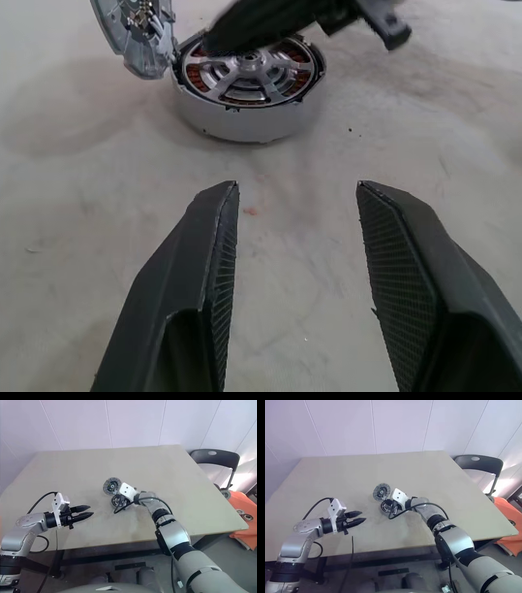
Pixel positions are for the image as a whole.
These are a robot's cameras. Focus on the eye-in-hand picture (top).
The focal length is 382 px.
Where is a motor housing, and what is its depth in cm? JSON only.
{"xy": [244, 121], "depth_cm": 19.7}
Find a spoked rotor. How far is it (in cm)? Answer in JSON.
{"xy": [244, 78], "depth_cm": 21.1}
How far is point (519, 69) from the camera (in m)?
0.276
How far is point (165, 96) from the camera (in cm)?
23.2
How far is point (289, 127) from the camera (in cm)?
20.9
